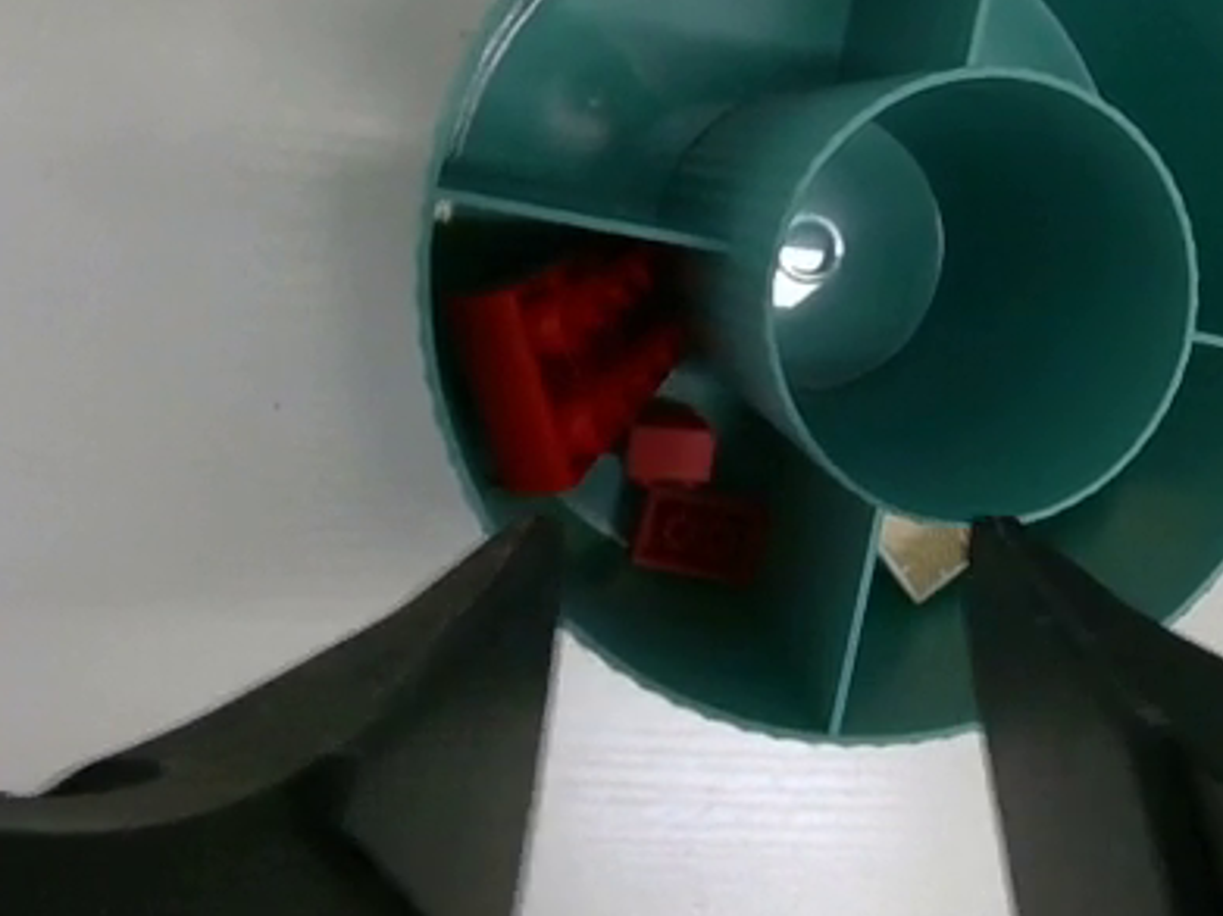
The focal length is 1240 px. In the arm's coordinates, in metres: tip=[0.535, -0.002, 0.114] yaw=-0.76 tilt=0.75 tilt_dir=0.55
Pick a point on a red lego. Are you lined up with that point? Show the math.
Red lego: pixel (567, 348)
Going straight down, the gripper lands at: (660, 416)
Offset right in the image: about -0.018 m
Offset up in the image: about 0.017 m
Image right, in the arm's axes = (cos(yaw), sin(yaw)) = (cos(-0.76), sin(-0.76)) = (0.725, -0.689)
Image up, in the arm's axes = (-sin(yaw), cos(yaw)) = (0.689, 0.725)
Move = offset right * image right + offset up * image up = -0.018 * (0.725, -0.689) + 0.017 * (0.689, 0.725) = (-0.001, 0.025) m
Target = tip + move = (0.535, -0.002) + (-0.001, 0.025) = (0.534, 0.023) m
Length of the move = sqrt((-0.001)^2 + 0.025^2) = 0.025 m
Lined up (within 0.02 m)? 0.025 >= 0.02, so no
